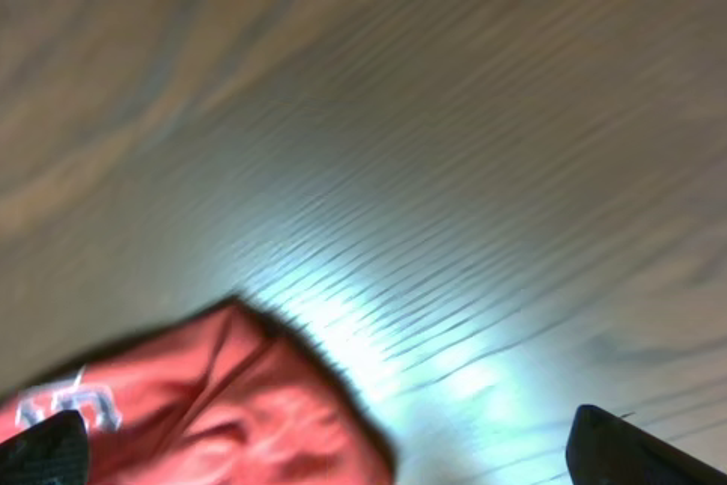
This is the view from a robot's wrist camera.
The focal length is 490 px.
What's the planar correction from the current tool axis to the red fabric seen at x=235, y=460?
4.1 centimeters to the left, 10.2 centimeters down
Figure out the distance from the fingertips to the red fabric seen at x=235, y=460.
14.5 centimeters
